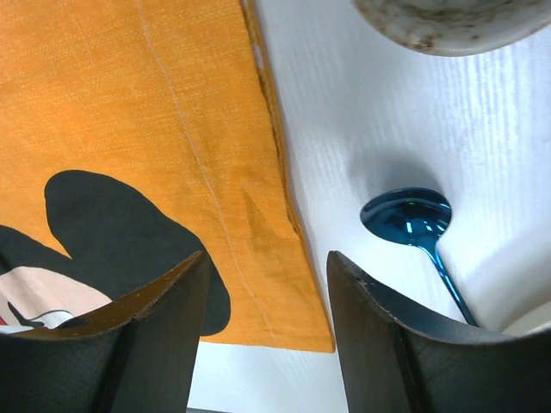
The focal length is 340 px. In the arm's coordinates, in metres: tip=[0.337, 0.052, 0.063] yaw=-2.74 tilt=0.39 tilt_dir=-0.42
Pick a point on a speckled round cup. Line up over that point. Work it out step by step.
Speckled round cup: at (441, 27)
Where the gripper would land: (289, 204)
Gap right in the picture ≈ 0.049 m
Gap up in the picture ≈ 0.091 m
Picture right, in the arm's axes = (cos(yaw), sin(yaw)) = (cos(-2.74), sin(-2.74)) = (-0.920, -0.391)
Picture up, in the arm's axes = (-sin(yaw), cos(yaw)) = (0.391, -0.920)
Move = gap right × picture right + gap up × picture up = 0.049 × (-0.920, -0.391) + 0.091 × (0.391, -0.920) = (-0.009, -0.103) m
Goal = tip + move = (0.337, 0.052) + (-0.009, -0.103) = (0.328, -0.051) m
Length of the move = √((-0.009)² + (-0.103)²) = 0.103 m
Already lined up (within 0.02 m)? 0.103 ≥ 0.02, so no
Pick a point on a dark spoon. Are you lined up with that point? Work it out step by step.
Dark spoon: at (411, 217)
Where the gripper would land: (289, 204)
Gap right in the picture ≈ 0.059 m
Gap up in the picture ≈ 0.015 m, after correcting for the viewing angle (in raw pixels, the point is below the landing spot)
Picture right, in the arm's axes = (cos(yaw), sin(yaw)) = (cos(-2.74), sin(-2.74)) = (-0.920, -0.391)
Picture up, in the arm's axes = (-sin(yaw), cos(yaw)) = (0.391, -0.920)
Move = gap right × picture right + gap up × picture up = 0.059 × (-0.920, -0.391) + 0.015 × (0.391, -0.920) = (-0.048, -0.037) m
Goal = tip + move = (0.337, 0.052) + (-0.048, -0.037) = (0.289, 0.015) m
Length of the move = √((-0.048)² + (-0.037)²) = 0.061 m
Lined up (within 0.02 m)? 0.061 ≥ 0.02, so no
